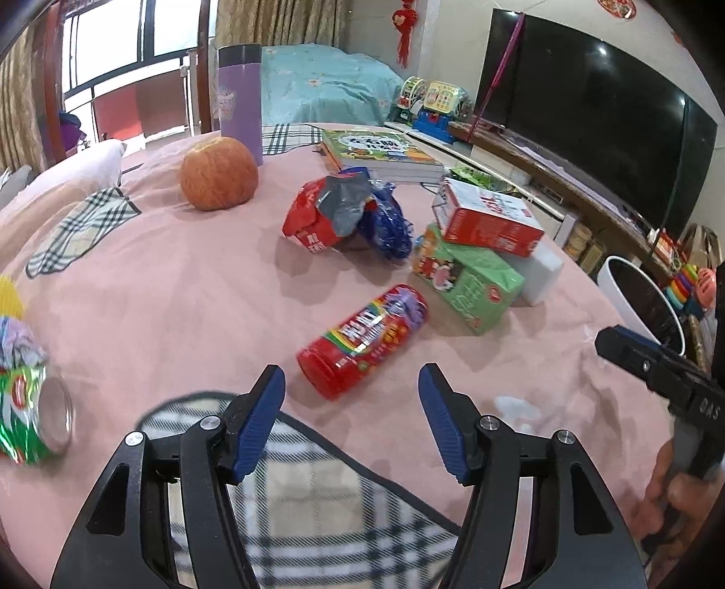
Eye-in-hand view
Is it false that the red box at (491, 217) sits left of the photo's centre?
Options: no | yes
yes
If the robot turns its camera a little to the left, does the red box at (491, 217) move toward the middle of the view?
Options: no | yes
no
